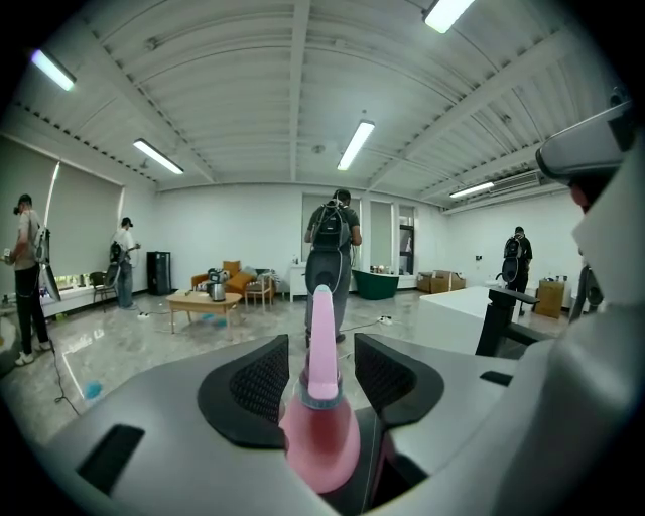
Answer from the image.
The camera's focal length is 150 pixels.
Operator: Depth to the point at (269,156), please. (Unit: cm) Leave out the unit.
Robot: 254.2
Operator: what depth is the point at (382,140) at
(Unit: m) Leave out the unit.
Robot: 2.025
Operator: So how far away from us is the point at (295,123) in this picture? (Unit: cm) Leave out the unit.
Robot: 155.8
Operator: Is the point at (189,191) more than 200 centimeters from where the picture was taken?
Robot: yes
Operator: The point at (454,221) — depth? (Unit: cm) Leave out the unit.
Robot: 420.3
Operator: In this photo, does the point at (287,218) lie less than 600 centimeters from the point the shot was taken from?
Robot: yes
